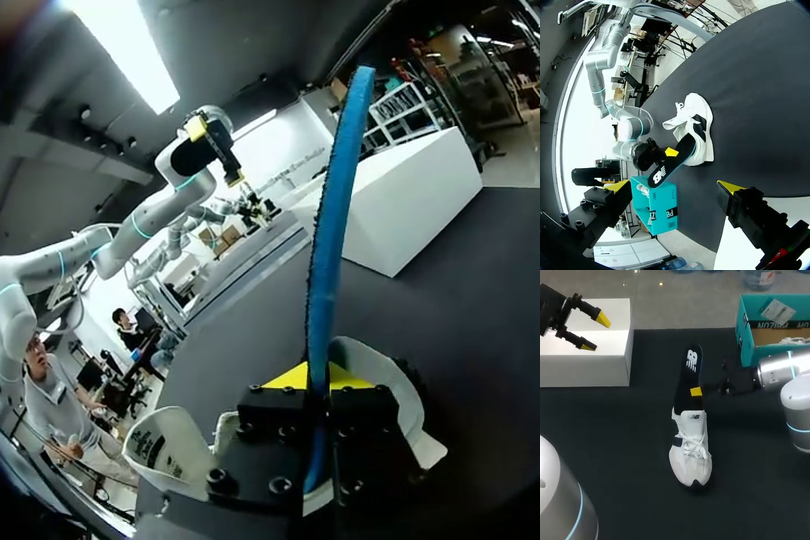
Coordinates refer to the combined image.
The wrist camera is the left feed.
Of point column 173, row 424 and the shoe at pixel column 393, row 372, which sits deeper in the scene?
point column 173, row 424
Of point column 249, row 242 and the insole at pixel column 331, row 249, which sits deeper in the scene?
point column 249, row 242
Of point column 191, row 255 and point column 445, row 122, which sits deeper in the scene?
point column 191, row 255
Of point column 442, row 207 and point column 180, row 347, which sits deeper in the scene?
point column 180, row 347
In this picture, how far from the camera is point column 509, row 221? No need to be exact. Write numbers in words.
twenty centimetres
